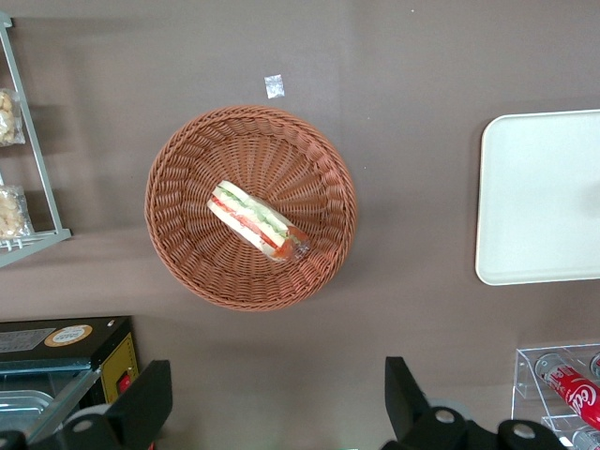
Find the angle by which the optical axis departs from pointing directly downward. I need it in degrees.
13°
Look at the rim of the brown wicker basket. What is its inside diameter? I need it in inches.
10.8 in
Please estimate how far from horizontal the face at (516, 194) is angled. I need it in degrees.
0°
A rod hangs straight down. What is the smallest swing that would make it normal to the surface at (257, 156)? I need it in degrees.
3°
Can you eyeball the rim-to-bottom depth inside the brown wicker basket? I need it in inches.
1.9 in
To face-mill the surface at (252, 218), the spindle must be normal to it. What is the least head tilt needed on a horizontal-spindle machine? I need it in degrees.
57°
